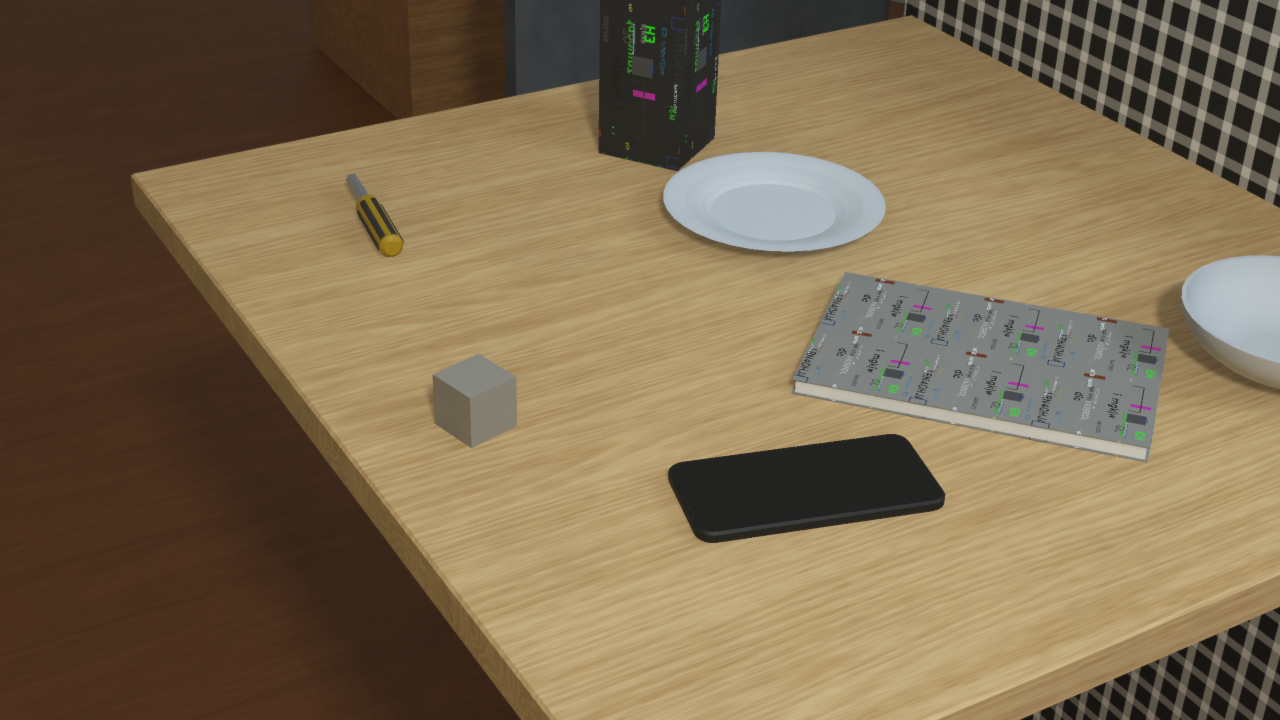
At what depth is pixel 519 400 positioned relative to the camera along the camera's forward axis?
1136mm

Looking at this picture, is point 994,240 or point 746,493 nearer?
point 746,493

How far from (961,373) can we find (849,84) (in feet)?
1.637

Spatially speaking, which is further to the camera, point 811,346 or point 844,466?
point 811,346

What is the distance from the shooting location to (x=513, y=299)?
1245mm

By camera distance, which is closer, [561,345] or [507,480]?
[507,480]

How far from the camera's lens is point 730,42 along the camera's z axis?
8.911 ft

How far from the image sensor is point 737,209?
53.64 inches

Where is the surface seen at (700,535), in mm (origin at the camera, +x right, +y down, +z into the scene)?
(34, 99, 1012)

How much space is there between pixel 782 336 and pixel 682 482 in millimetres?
197

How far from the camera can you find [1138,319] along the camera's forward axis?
1.242 m

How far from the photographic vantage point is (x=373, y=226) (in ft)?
4.264

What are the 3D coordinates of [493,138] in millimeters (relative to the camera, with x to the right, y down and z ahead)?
(-120, -181, 1471)

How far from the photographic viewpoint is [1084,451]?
1102 mm

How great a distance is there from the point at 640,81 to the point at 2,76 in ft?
9.452

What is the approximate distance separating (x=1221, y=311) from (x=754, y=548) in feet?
1.381

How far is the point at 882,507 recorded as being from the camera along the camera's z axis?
1.033 metres

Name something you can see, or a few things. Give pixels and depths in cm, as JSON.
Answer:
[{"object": "book", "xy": [988, 365], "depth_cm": 116.4}, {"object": "phone", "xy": [804, 487], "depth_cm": 104.8}]
